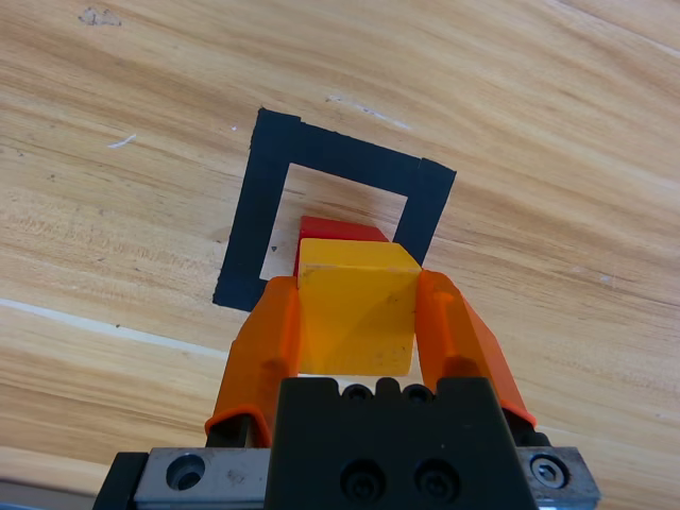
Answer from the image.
1. Tell me the distance from the viewpoint to the yellow cube seen at column 355, row 305.
The depth is 0.139 m.
2. Find the real distance, not the image one, between the yellow cube seen at column 355, row 305 and point column 581, row 406.
Somewhere around 0.204 m.
3. What's the z-distance of point column 541, row 15 from the camera?
It's about 0.195 m away.
4. In this picture, how far from the camera is point column 57, row 86?
Estimated at 0.189 m.
5. Quick one: depth of point column 52, row 31?
0.183 m from the camera.
6. From this vantage point, how far off is point column 445, row 231?
Estimated at 0.221 m.
